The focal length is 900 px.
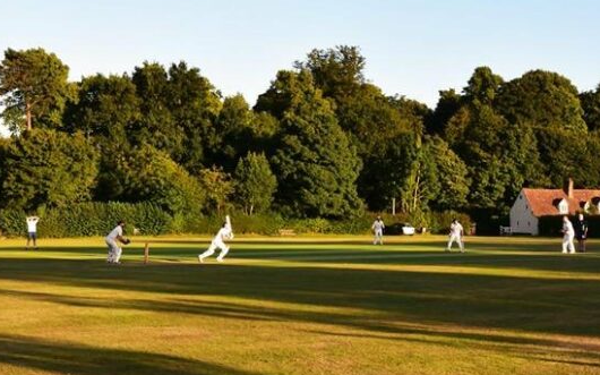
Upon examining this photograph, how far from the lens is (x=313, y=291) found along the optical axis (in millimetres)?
22086

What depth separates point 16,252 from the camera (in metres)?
47.0

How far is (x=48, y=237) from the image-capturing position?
7589cm

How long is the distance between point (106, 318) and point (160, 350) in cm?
412

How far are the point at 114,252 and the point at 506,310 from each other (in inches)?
800

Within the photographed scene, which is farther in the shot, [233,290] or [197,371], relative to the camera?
[233,290]

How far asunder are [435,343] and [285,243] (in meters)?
51.5

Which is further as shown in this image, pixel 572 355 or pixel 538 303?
pixel 538 303

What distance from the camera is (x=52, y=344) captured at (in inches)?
512

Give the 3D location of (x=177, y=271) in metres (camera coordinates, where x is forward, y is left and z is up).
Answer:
(30.00, 4.07, -2.78)

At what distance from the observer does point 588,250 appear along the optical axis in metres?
49.2

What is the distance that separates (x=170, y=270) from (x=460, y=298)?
13075mm

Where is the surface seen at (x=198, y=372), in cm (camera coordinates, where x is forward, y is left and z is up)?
(1076, 121, -220)

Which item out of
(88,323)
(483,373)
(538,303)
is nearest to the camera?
(483,373)

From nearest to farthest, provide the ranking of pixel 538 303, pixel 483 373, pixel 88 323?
pixel 483 373, pixel 88 323, pixel 538 303

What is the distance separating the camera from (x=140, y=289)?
22.8m

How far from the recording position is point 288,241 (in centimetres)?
6775

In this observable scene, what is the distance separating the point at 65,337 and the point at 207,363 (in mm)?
3458

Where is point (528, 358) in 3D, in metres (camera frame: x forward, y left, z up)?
(11.79, -3.02, -2.27)

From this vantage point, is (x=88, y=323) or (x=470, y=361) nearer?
(x=470, y=361)

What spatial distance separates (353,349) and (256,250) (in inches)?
1413

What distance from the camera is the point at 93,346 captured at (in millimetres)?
12926

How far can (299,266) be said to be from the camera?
107ft
